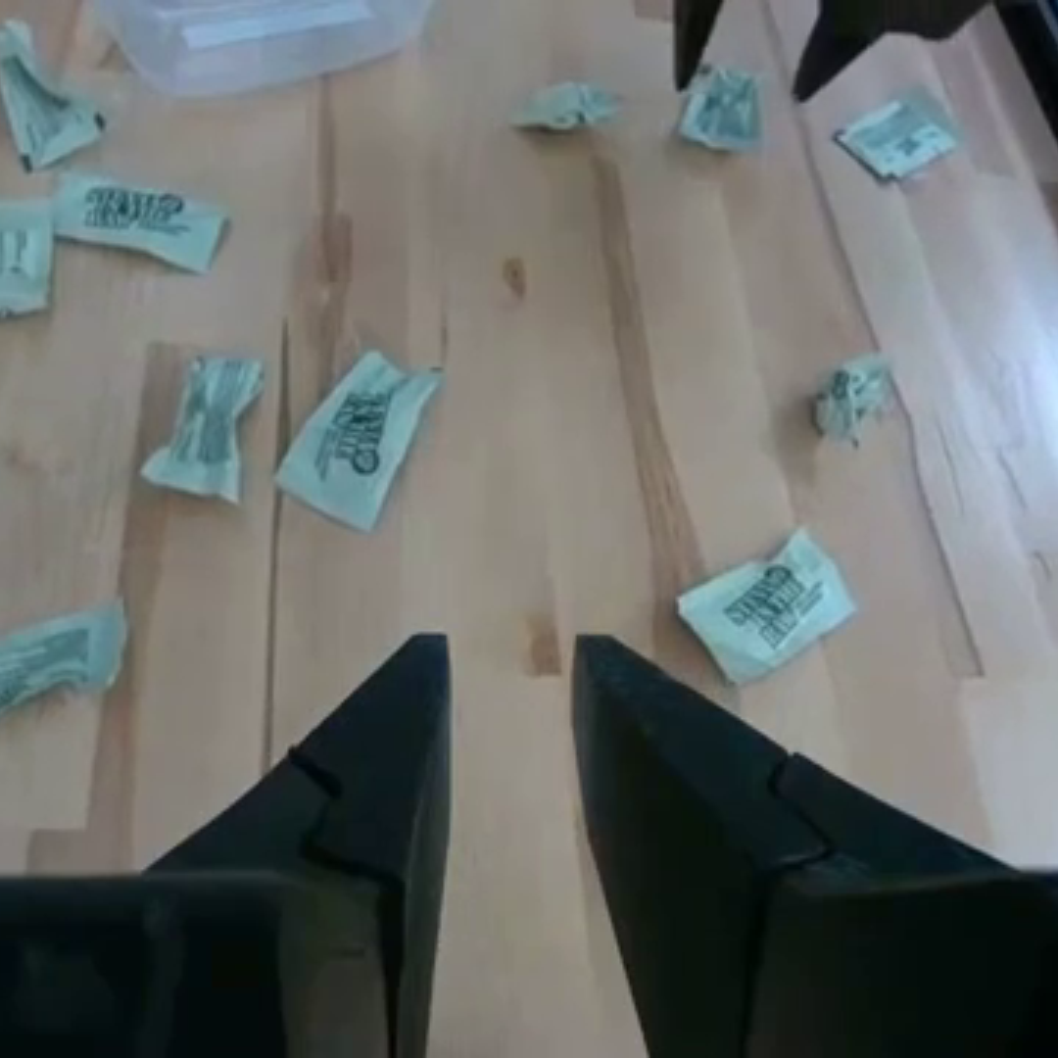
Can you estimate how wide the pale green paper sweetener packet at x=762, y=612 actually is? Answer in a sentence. From the image, the width of the pale green paper sweetener packet at x=762, y=612 is estimated at 3.2 centimetres.
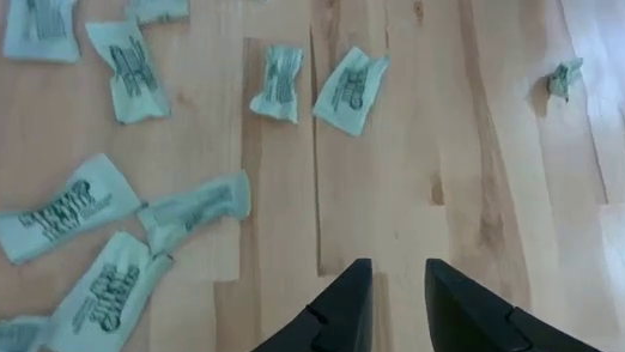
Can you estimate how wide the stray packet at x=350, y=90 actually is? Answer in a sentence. From the image, the width of the stray packet at x=350, y=90 is estimated at 3.3 centimetres.
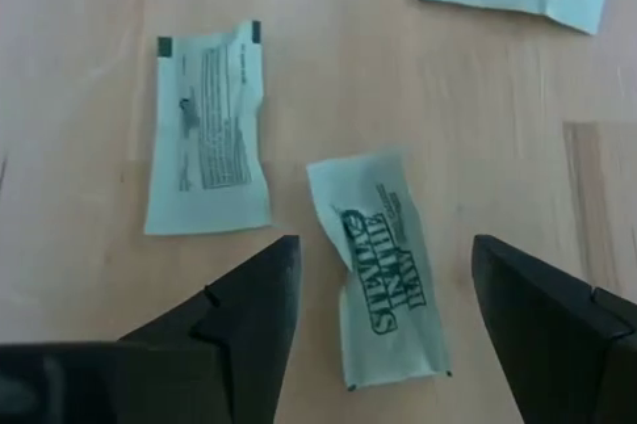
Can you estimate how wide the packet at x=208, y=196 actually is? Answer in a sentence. From the image, the width of the packet at x=208, y=196 is estimated at 3.0 centimetres.
